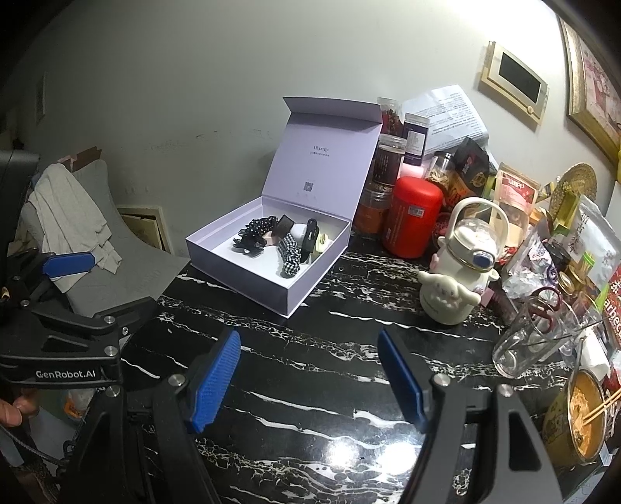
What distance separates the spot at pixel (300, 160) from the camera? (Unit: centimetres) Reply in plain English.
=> Roughly 48.2 cm from the viewpoint.
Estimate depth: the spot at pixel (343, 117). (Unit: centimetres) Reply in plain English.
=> It's 44.0 cm away.
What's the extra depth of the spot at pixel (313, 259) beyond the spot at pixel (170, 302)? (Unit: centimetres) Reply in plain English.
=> The spot at pixel (313, 259) is farther by 8.4 cm.
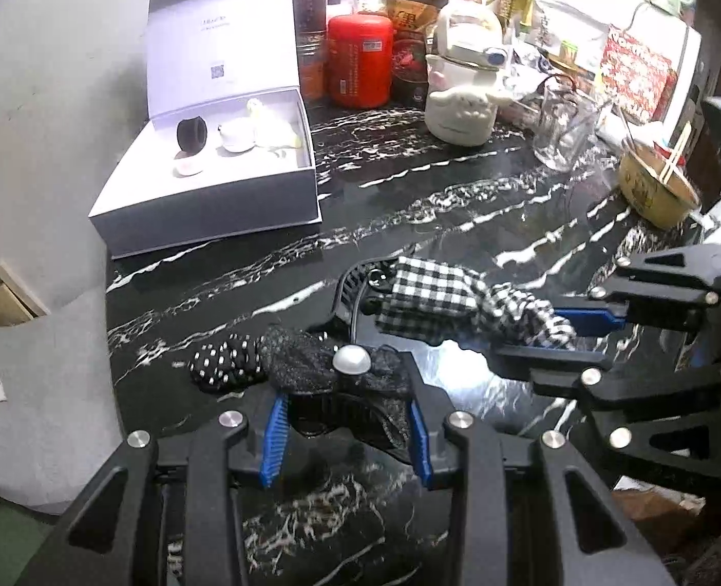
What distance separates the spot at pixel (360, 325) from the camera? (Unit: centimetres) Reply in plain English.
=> Roughly 22.3 cm from the viewpoint.
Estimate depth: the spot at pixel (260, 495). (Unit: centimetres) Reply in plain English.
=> It's 15.2 cm away.
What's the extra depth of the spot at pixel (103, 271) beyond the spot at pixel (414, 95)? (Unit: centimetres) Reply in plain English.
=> The spot at pixel (103, 271) is farther by 14.8 cm.
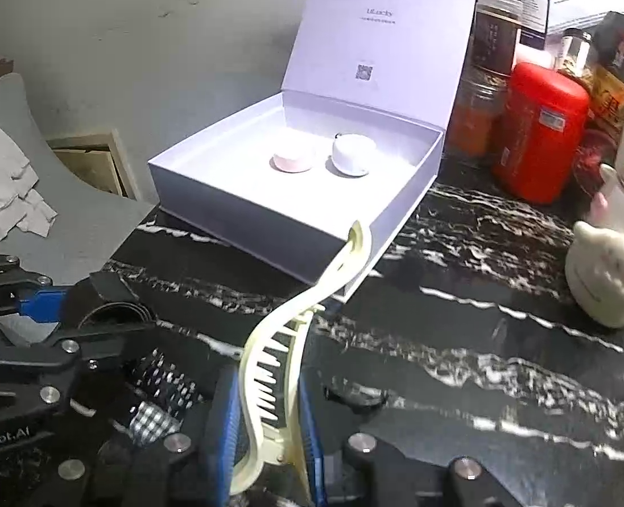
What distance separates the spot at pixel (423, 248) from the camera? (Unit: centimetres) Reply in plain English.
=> Roughly 30.1 cm from the viewpoint.
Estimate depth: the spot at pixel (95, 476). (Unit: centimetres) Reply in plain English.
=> It's 5.7 cm away.
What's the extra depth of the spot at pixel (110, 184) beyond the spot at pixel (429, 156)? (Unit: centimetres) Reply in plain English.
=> The spot at pixel (110, 184) is farther by 54.8 cm.
